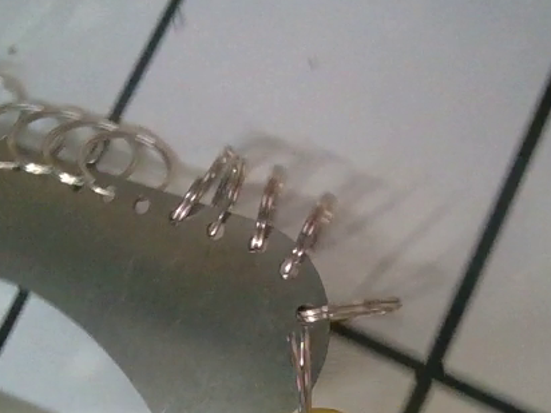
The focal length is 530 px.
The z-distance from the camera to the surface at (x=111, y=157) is fourteen centimetres.
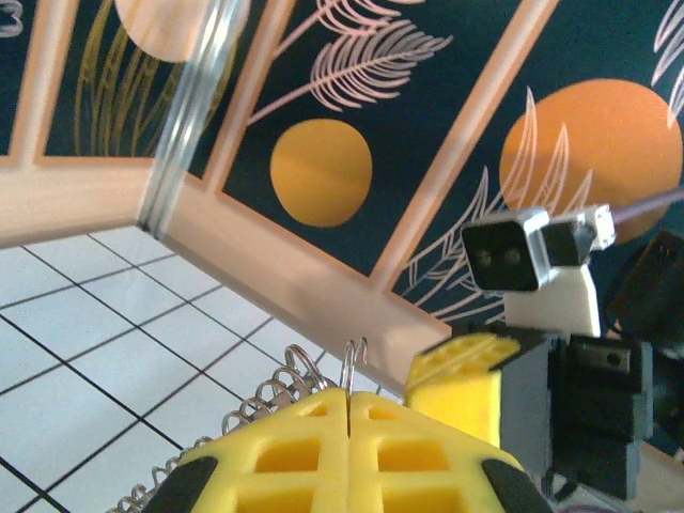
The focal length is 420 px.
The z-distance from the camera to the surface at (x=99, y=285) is fifty-five centimetres.
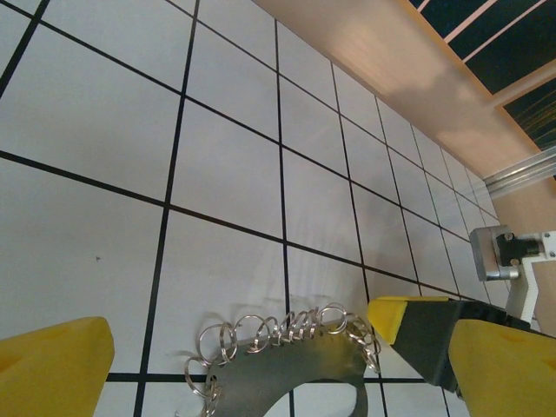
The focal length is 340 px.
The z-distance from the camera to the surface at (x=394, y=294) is thirty-five centimetres.
